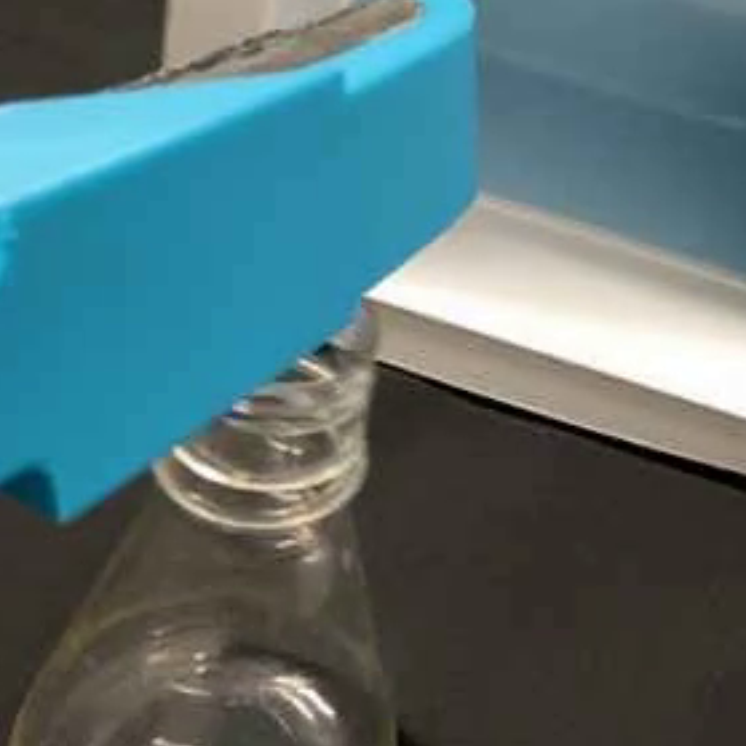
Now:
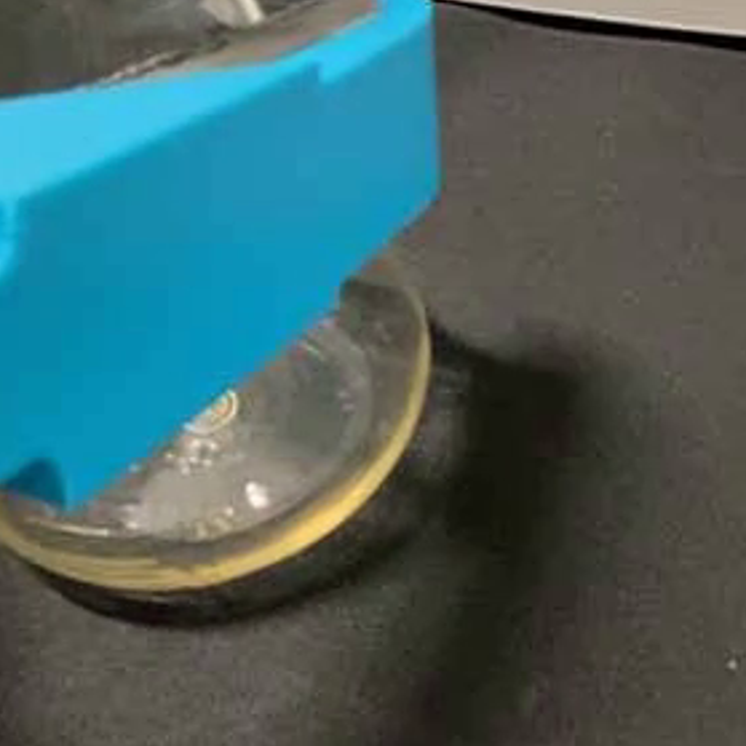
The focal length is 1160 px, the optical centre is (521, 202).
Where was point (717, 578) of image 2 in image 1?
out of view
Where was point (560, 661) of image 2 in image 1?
out of view
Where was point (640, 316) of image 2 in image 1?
[526, 684]
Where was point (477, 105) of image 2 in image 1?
[418, 470]
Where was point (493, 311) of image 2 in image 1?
[416, 663]
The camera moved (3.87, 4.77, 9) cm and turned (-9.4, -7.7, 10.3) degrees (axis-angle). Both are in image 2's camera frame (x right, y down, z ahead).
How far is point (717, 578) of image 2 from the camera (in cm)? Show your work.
In image 1: out of view, so can't triangulate
Depth: about 19.4 cm
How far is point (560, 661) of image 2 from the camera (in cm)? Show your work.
In image 1: out of view, so can't triangulate
Depth: about 18.4 cm
